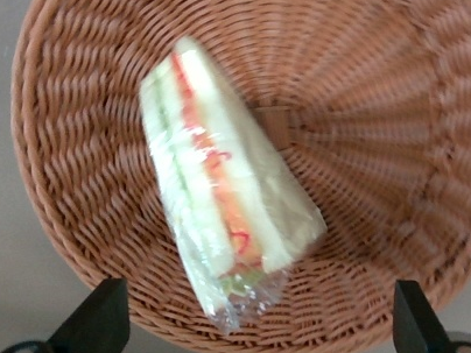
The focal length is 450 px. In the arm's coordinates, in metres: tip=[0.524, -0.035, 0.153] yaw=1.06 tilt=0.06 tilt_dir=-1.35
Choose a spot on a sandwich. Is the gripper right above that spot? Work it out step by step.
Sandwich: pixel (224, 196)
Where the gripper would land: (272, 248)
Error right in the image ≈ -0.022 m
Error up in the image ≈ 0.020 m
Image right, in the arm's axes = (cos(yaw), sin(yaw)) = (cos(1.06), sin(1.06)) = (0.489, 0.872)
Image up, in the arm's axes = (-sin(yaw), cos(yaw)) = (-0.872, 0.489)
Move = error right * image right + error up * image up = -0.022 * (0.489, 0.872) + 0.020 * (-0.872, 0.489) = (-0.028, -0.009) m
New position = tip + move = (0.524, -0.035) + (-0.028, -0.009) = (0.496, -0.044) m
Distance to move = sqrt((-0.028)^2 + (-0.009)^2) = 0.029 m
Lined up (within 0.02 m)? 0.029 >= 0.02, so no
